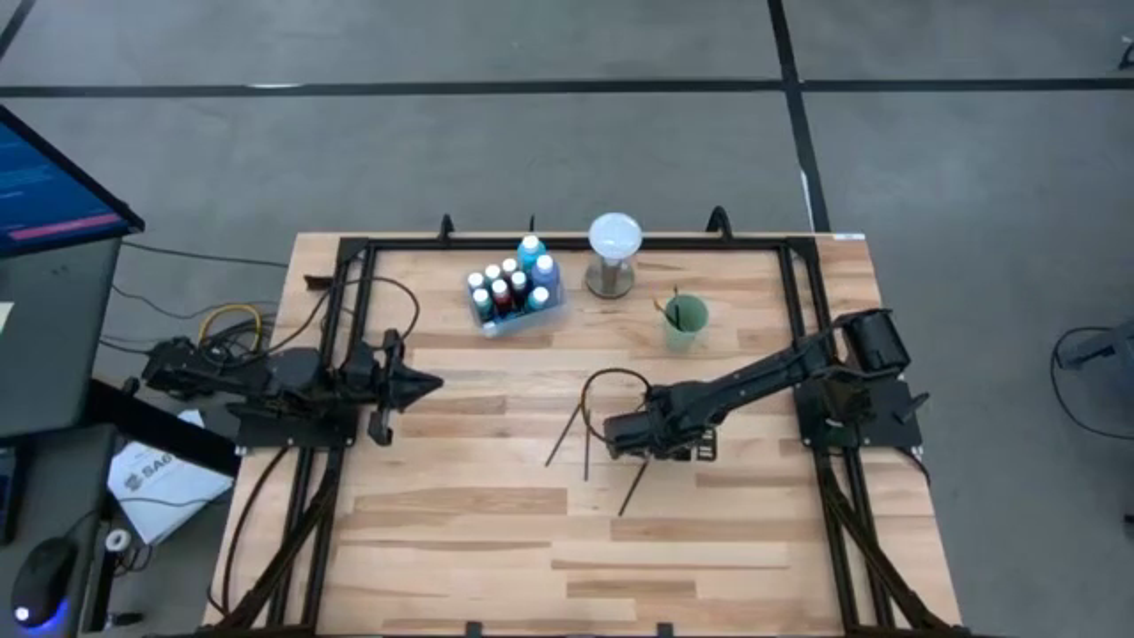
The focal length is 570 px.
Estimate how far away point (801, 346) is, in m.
0.678
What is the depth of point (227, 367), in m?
0.871
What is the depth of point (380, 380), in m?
0.874
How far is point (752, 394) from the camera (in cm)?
71.1
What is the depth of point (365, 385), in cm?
81.7
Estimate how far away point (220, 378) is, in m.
0.865
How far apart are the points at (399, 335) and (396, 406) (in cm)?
12.3
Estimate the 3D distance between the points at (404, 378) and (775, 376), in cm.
53.4
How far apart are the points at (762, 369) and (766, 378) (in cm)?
1.2
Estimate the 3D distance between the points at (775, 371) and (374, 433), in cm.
54.5
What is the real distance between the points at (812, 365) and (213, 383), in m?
0.909
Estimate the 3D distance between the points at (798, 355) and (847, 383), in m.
0.069
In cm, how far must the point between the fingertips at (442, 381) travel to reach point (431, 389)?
1.9
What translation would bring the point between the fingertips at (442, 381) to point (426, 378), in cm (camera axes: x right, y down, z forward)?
-2.3, -0.6, -0.6
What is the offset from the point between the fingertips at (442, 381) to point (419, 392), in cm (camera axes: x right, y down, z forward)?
-3.4, 1.6, -0.5
